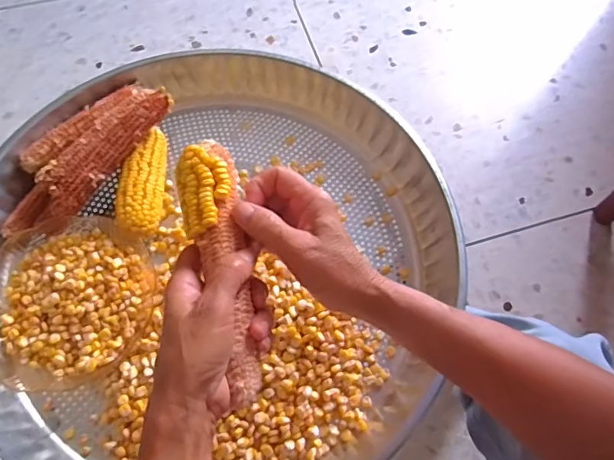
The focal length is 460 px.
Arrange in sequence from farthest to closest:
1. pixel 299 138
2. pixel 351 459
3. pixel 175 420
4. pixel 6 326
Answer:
pixel 299 138
pixel 6 326
pixel 351 459
pixel 175 420

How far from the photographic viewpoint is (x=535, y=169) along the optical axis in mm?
985

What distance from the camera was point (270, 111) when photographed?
594 millimetres

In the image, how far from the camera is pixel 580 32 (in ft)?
4.360

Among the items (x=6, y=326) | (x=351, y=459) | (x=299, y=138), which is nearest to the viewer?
(x=351, y=459)

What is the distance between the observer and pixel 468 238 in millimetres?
888

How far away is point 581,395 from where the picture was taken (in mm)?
295

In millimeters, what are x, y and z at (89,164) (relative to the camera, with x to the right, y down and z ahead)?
(-227, -68, 480)

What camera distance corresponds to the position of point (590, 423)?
292mm

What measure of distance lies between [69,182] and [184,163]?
0.194 m

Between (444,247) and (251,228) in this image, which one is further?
(444,247)

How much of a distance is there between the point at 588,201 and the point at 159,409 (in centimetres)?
97.0

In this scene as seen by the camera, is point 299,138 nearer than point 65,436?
No

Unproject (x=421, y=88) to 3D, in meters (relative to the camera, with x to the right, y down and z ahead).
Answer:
(0.265, -0.327, 1.057)

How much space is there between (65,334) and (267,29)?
3.011 ft

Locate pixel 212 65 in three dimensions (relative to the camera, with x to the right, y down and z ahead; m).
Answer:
(-0.117, -0.203, 0.569)

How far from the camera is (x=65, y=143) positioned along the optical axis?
50.8 centimetres

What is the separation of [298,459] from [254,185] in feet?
0.836

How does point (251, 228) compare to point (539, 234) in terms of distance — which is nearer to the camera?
point (251, 228)

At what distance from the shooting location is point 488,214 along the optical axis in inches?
36.59

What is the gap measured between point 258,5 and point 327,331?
39.14 inches

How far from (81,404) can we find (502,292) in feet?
2.389

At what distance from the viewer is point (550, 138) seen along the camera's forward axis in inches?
40.08
